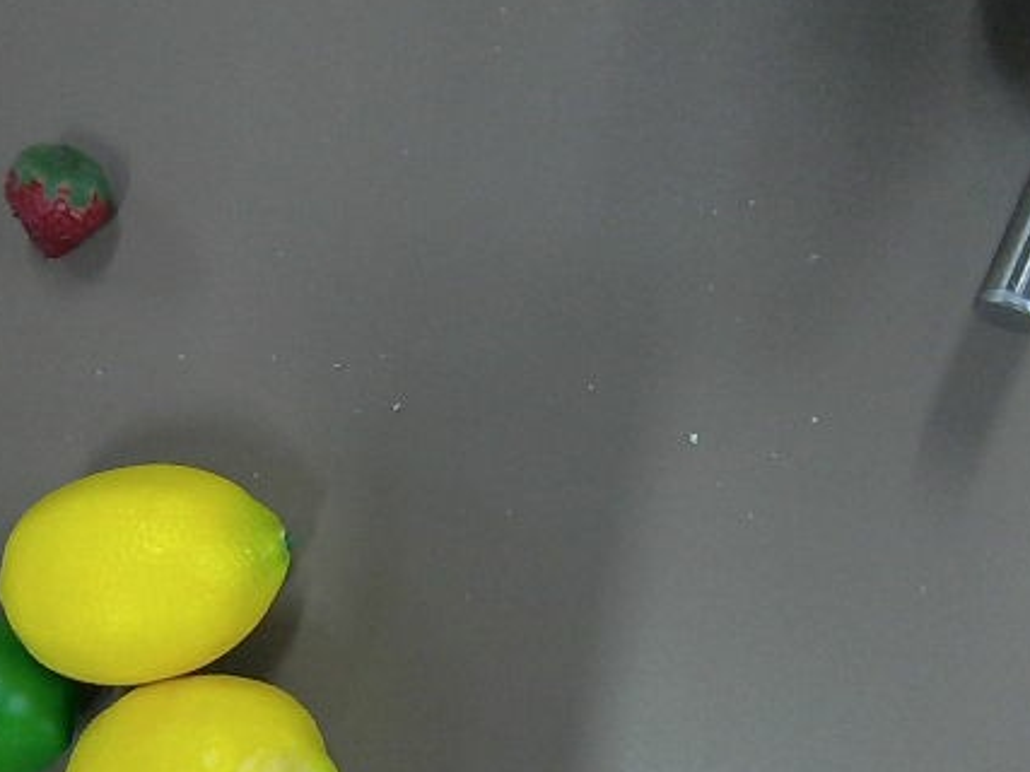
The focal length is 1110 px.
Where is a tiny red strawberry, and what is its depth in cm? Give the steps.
Pixel: (59, 199)
Edges: (19, 223), (98, 164)
Size in the image = √((98 - 19)² + (223 - 164)²) = 99 px
Physical size ≈ 3.2 cm
Depth = focal length · physical size / size in the image = 1110 · 3.2 / 99 = 35.9 cm
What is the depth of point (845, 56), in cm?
34.0
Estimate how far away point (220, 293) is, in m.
0.376
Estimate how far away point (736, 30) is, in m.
0.346
